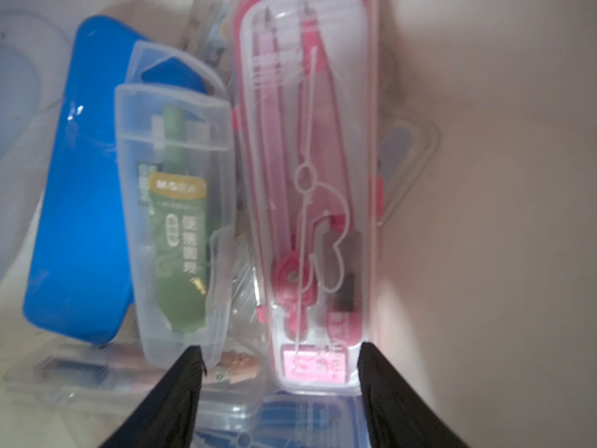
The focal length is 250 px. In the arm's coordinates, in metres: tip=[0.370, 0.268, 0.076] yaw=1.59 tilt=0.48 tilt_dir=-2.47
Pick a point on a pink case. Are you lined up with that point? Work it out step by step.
Pink case: at (304, 45)
Where the gripper would land: (290, 333)
Gap right in the image ≈ 0.007 m
Gap up in the image ≈ 0.112 m
Image right, in the arm's axes = (cos(yaw), sin(yaw)) = (cos(1.59), sin(1.59)) = (-0.019, 1.000)
Image up, in the arm's axes = (-sin(yaw), cos(yaw)) = (-1.000, -0.019)
Move = gap right × image right + gap up × image up = 0.007 × (-0.019, 1.000) + 0.112 × (-1.000, -0.019) = (-0.112, 0.005) m
New position = tip + move = (0.370, 0.268) + (-0.112, 0.005) = (0.258, 0.273) m
Distance to move = √((-0.112)² + 0.005²) = 0.112 m
Lined up (within 0.02 m)? 0.112 ≥ 0.02, so no
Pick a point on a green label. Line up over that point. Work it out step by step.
Green label: at (177, 193)
Where the gripper would land: (290, 333)
Gap right in the image ≈ -0.044 m
Gap up in the image ≈ 0.060 m
Image right, in the arm's axes = (cos(yaw), sin(yaw)) = (cos(1.59), sin(1.59)) = (-0.019, 1.000)
Image up, in the arm's axes = (-sin(yaw), cos(yaw)) = (-1.000, -0.019)
Move = gap right × image right + gap up × image up = -0.044 × (-0.019, 1.000) + 0.060 × (-1.000, -0.019) = (-0.059, -0.045) m
New position = tip + move = (0.370, 0.268) + (-0.059, -0.045) = (0.311, 0.223) m
Distance to move = √((-0.059)² + (-0.045)²) = 0.074 m
Lined up to begin with (within 0.02 m)? 0.074 ≥ 0.02, so no
